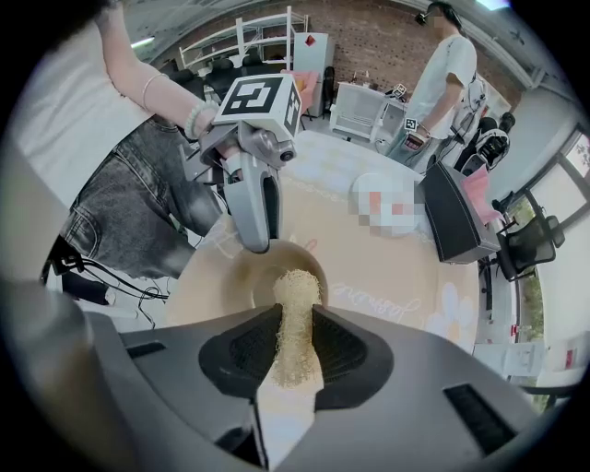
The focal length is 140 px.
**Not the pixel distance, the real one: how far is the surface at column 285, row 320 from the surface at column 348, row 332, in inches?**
Looks like 2.1 in.

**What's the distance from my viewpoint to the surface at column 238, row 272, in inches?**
That's 6.9 in.

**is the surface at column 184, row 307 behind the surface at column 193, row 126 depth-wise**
yep

